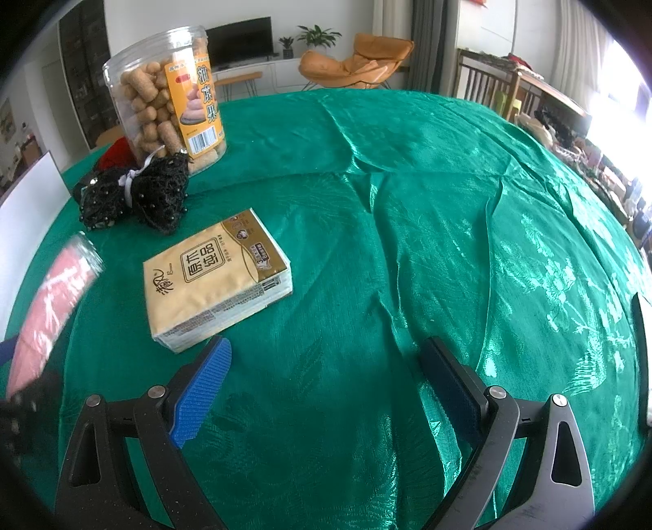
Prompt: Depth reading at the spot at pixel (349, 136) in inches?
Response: 9.3 in

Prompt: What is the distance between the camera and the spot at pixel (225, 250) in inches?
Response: 4.4 in

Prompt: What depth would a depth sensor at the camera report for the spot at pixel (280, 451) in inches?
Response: 3.2 in

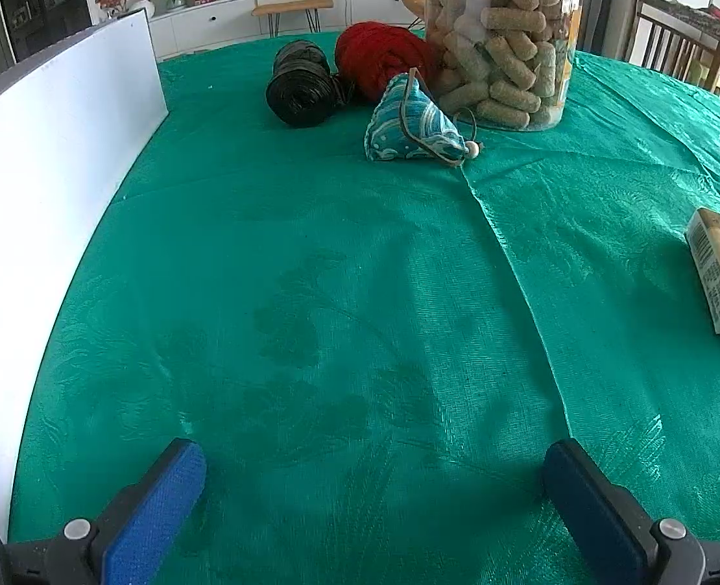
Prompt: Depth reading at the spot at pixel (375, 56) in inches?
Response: 8.2 in

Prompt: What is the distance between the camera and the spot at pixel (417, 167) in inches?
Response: 7.5 in

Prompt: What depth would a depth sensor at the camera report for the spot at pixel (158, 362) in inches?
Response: 4.8 in

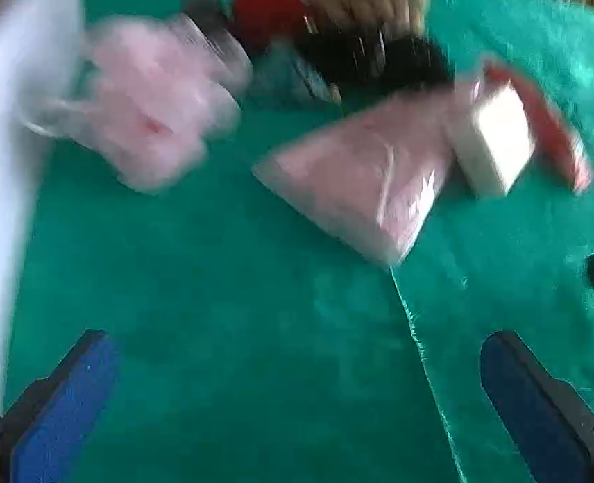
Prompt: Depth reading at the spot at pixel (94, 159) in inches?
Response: 9.6 in

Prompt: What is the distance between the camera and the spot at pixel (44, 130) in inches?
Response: 8.8 in

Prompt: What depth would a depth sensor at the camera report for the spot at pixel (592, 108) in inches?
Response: 13.4 in

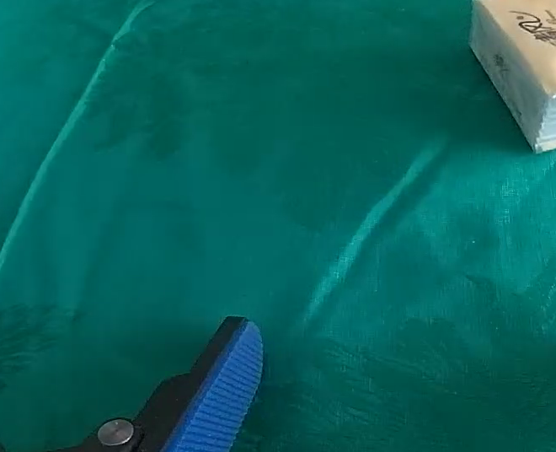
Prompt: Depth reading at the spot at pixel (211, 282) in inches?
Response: 5.2 in

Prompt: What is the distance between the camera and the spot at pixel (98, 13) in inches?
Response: 9.3 in

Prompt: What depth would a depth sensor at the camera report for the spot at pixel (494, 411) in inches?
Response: 3.8 in

